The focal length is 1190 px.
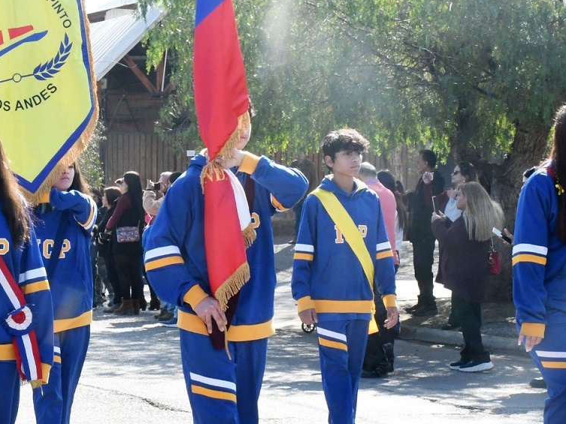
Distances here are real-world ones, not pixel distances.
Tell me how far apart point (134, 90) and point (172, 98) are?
8.65 meters

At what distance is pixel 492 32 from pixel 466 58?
0.71 metres

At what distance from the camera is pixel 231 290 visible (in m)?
5.25

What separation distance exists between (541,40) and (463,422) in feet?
21.2

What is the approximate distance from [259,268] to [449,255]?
6.16 metres

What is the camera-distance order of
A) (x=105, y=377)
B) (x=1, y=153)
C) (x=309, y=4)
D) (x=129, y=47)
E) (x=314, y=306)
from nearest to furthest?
(x=1, y=153) → (x=314, y=306) → (x=105, y=377) → (x=309, y=4) → (x=129, y=47)

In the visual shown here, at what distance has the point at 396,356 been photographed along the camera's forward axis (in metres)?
12.7

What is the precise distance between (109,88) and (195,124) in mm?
10234

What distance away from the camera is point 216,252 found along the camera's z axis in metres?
5.26

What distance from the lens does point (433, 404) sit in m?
9.51

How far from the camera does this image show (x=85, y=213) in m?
7.02

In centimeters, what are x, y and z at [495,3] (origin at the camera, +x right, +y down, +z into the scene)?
(241, -237, 1381)

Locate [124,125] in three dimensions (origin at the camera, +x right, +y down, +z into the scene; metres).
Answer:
(-4.26, -2.32, 31.85)

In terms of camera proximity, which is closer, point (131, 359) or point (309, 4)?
point (131, 359)

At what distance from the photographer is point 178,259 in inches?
208

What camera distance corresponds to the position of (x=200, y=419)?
522 cm

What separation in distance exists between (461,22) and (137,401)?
6647 millimetres

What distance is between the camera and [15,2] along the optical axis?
7606mm

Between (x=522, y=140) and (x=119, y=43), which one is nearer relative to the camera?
(x=522, y=140)

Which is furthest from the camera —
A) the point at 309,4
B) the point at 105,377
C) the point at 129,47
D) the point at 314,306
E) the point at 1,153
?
the point at 129,47

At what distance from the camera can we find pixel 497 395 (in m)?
10.0

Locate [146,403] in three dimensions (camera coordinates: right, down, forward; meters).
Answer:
(-1.08, 1.51, 9.29)
